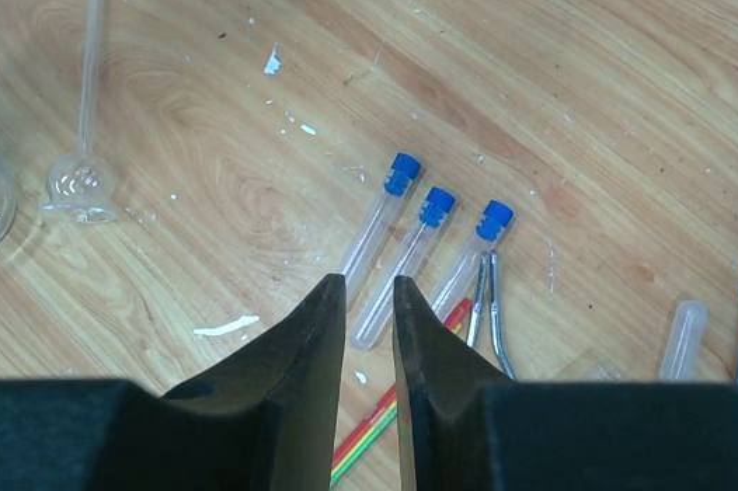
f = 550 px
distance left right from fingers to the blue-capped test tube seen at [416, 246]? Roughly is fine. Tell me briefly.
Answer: Best guess: 0.02 m to the right.
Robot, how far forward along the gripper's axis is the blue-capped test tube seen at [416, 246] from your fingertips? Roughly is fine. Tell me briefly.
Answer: Around 0.08 m to go.
